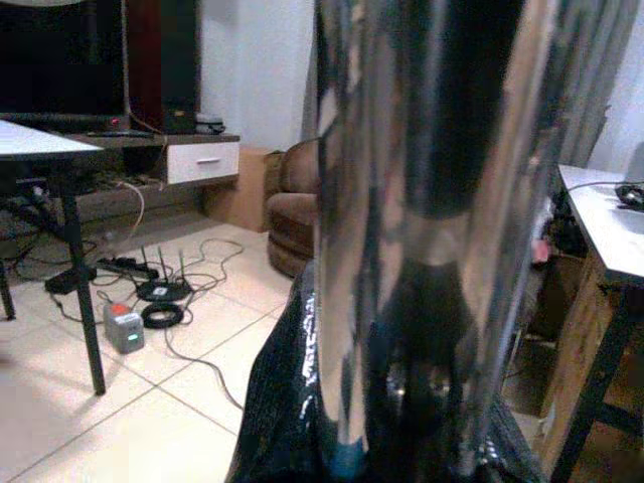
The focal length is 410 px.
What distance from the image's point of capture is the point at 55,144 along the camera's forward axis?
887 mm

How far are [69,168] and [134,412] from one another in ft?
2.168

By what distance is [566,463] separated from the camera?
27.16 inches

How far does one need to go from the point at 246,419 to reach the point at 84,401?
1284 mm

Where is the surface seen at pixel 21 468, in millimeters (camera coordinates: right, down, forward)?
(-666, 510, 909)

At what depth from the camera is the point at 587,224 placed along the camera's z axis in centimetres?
76.1

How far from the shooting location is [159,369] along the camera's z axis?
4.141 feet

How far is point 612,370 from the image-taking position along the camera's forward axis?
63.2 centimetres

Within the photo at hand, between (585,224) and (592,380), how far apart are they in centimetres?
28.3

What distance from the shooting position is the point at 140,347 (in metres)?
1.351

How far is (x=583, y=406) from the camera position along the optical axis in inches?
26.13

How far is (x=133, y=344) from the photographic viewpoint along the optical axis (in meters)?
1.329

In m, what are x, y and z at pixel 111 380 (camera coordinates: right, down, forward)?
(-0.619, 0.419, 1.193)

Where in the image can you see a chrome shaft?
(424, 200)
